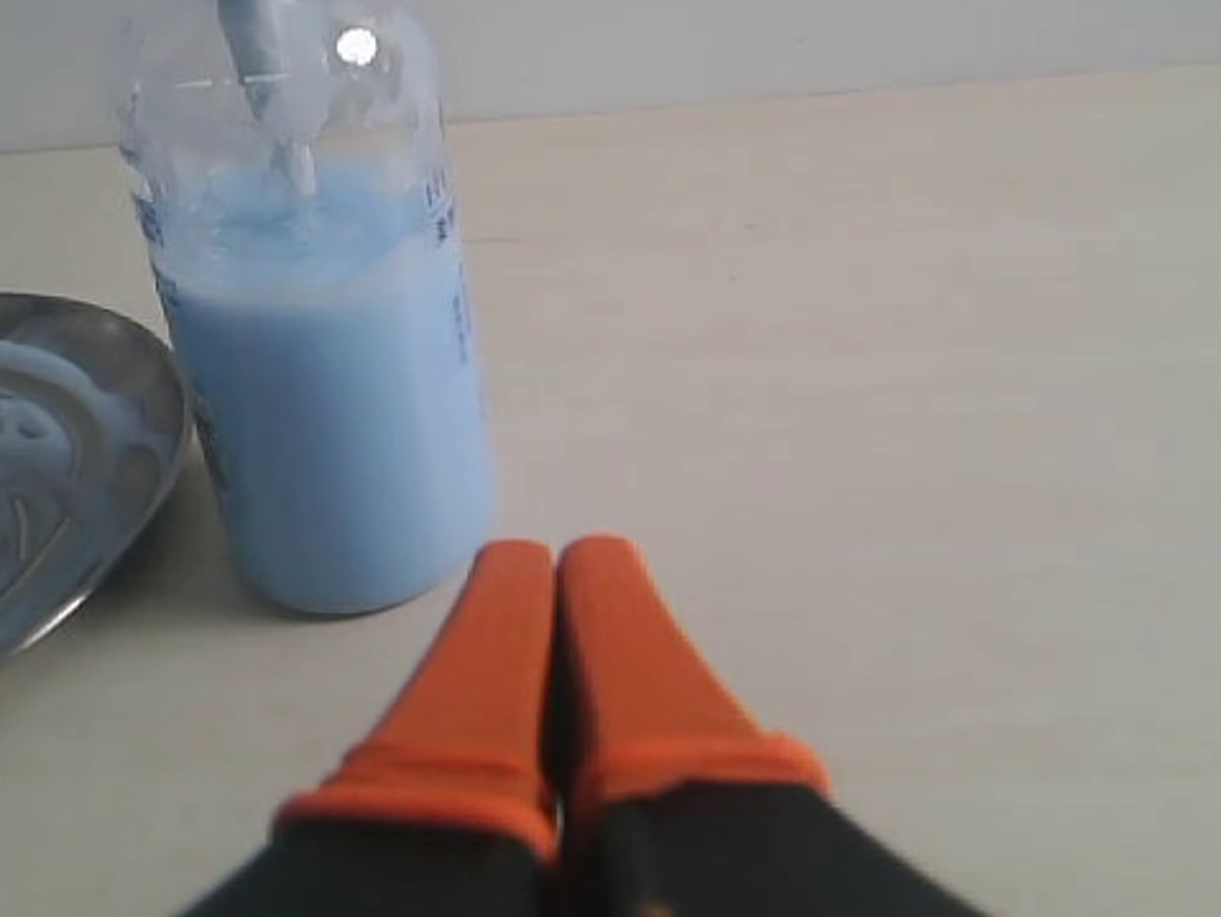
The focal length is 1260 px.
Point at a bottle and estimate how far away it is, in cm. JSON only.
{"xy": [279, 111], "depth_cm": 30.9}
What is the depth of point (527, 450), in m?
0.439
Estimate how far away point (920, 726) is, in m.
0.330
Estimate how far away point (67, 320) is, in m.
0.518
